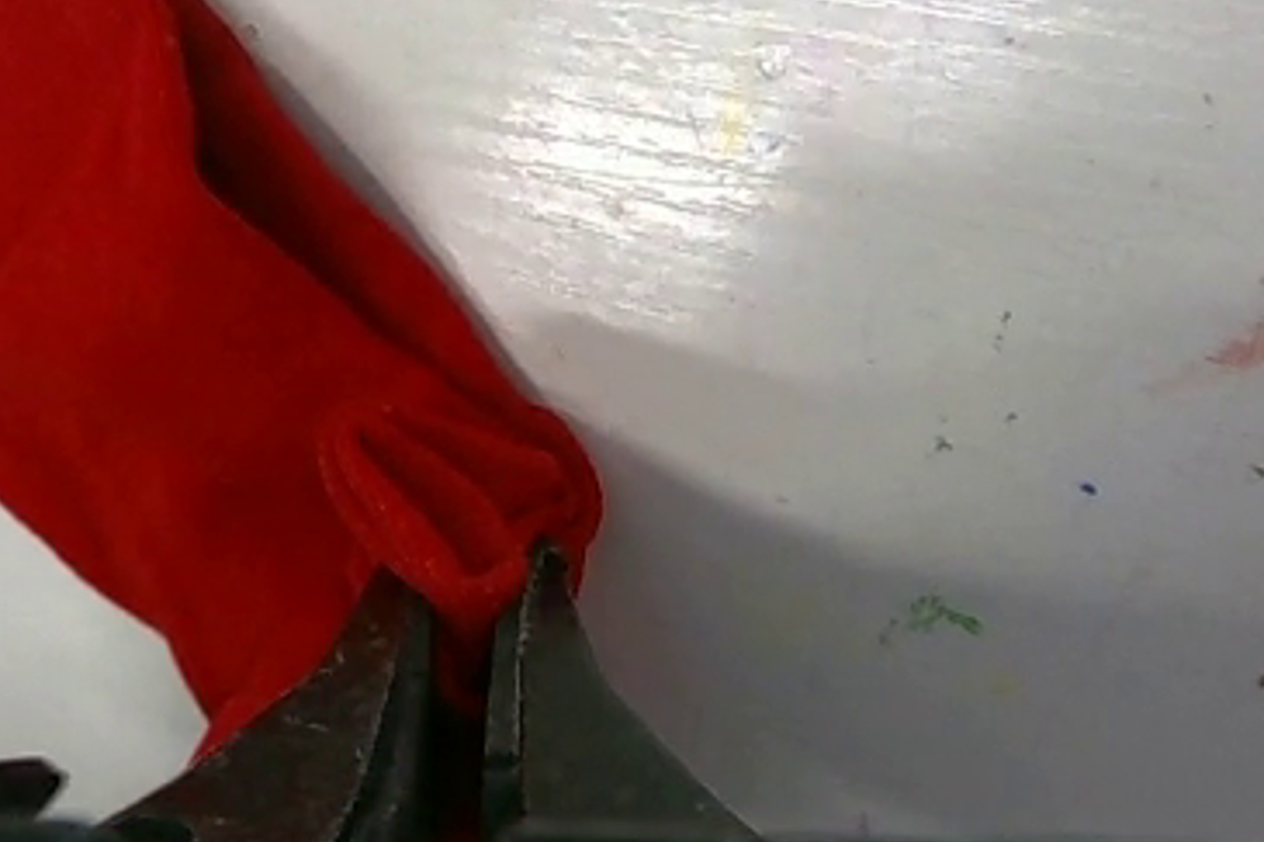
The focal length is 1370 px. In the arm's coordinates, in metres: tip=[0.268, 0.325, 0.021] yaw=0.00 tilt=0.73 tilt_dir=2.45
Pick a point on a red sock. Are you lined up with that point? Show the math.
Red sock: at (216, 386)
Where the gripper would land if it went straight down: (536, 542)
Error right in the picture ≈ -0.040 m
Error up in the picture ≈ 0.014 m
Picture right, in the arm's axes = (cos(yaw), sin(yaw)) = (cos(0.00), sin(0.00)) = (1.000, 0.000)
Picture up, in the arm's axes = (-sin(yaw), cos(yaw)) = (0.000, 1.000)
Move = error right × picture right + error up × picture up = -0.040 × (1.000, 0.000) + 0.014 × (0.000, 1.000) = (-0.040, 0.014) m
Target = tip + move = (0.268, 0.325) + (-0.040, 0.014) = (0.228, 0.339) m
Distance to move = √((-0.040)² + 0.014²) = 0.042 m
Lined up (within 0.02 m)? 0.042 ≥ 0.02, so no
